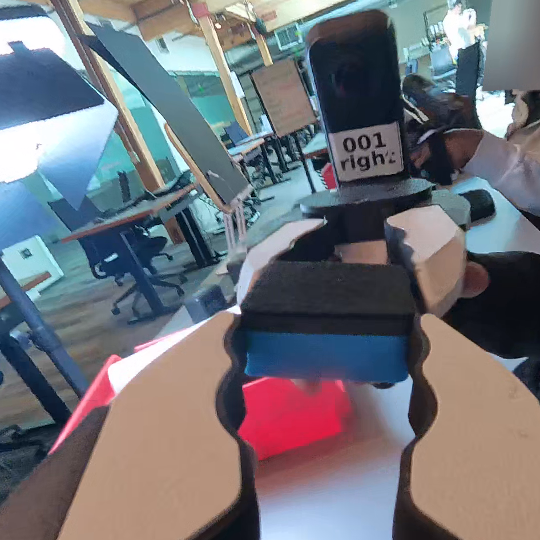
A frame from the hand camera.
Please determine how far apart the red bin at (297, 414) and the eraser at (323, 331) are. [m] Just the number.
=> 0.357
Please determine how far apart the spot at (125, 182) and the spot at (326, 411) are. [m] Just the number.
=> 4.799
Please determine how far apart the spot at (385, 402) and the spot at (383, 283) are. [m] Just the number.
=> 0.393
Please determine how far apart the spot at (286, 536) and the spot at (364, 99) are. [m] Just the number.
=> 0.343
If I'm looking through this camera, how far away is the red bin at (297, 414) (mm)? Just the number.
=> 455
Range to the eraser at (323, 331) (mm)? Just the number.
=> 124
